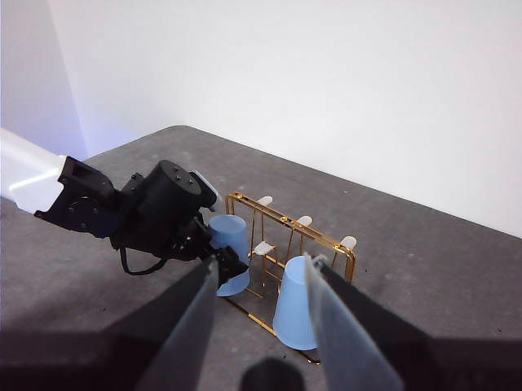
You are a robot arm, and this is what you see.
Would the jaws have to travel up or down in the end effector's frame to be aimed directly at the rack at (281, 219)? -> down
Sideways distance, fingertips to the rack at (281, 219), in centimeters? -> right 2 centimeters
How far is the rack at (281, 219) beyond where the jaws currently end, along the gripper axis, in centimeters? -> ~37 centimeters
